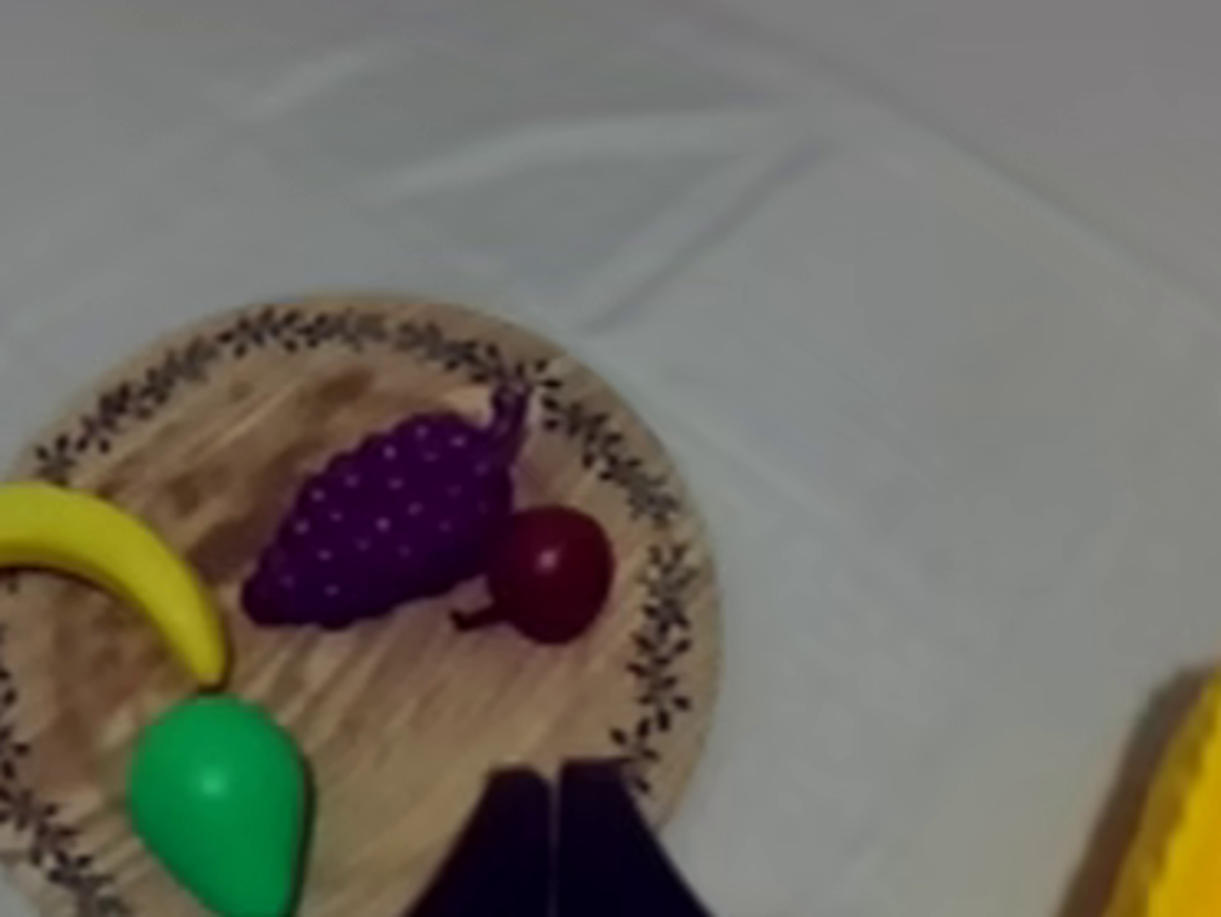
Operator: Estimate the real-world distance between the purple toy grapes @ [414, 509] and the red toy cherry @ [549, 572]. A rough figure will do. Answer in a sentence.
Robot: Going straight from the purple toy grapes @ [414, 509] to the red toy cherry @ [549, 572] covers 5 cm.
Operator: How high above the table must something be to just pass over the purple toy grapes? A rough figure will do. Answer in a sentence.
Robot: The top of the purple toy grapes is 5 cm above the table.
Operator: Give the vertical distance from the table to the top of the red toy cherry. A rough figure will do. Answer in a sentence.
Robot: Measured up from the table, the highest point of the red toy cherry is at 4 cm.
